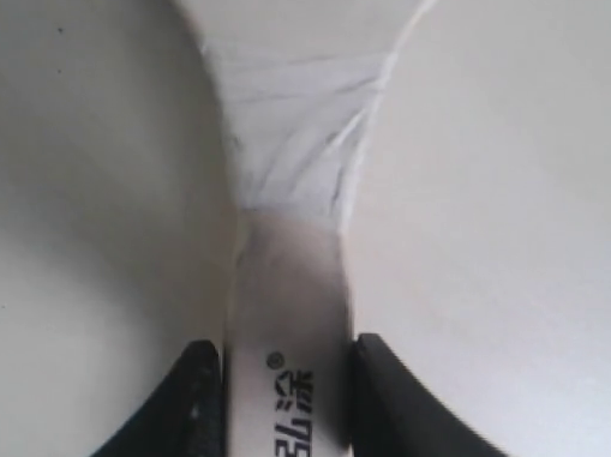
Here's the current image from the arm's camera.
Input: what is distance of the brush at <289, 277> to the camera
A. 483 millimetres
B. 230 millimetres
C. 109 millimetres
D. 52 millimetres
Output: C. 109 millimetres
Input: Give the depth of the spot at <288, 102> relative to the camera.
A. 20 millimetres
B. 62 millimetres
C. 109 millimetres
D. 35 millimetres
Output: C. 109 millimetres
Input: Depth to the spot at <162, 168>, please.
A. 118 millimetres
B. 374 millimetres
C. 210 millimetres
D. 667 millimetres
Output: A. 118 millimetres
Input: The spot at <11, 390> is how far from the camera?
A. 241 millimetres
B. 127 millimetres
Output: B. 127 millimetres
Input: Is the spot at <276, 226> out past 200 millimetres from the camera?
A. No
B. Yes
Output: A. No
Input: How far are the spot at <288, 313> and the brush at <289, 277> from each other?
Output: 7 millimetres.
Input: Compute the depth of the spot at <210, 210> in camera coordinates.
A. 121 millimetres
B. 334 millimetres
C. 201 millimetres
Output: A. 121 millimetres
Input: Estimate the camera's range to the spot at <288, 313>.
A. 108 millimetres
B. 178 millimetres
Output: A. 108 millimetres
